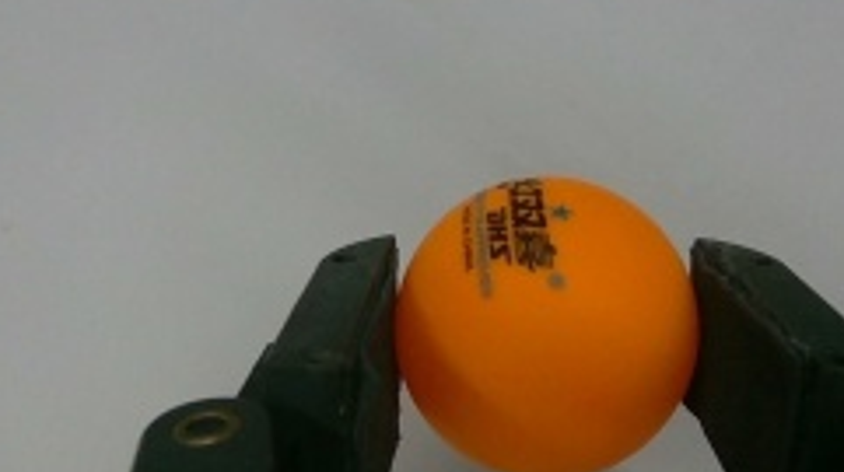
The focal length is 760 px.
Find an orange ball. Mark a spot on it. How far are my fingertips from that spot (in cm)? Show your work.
Where the fingertips would meet: at (542, 298), depth ≈ 11.2 cm
Orange ball: at (548, 323), depth ≈ 7.4 cm
Forward = object depth − fingertip depth = 7.4 − 11.2 = -3.8 cm
Right of the fingertips ≈ -0.2 cm
Down from the fingertips ≈ 0.0 cm
Total distance = √(forward² + right² + down²) = √((-3.8)² + (-0.2)² + 0.0²) = 3.8 cm
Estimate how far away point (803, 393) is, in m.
0.070
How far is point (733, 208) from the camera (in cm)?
16.9
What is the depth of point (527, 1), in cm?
19.0
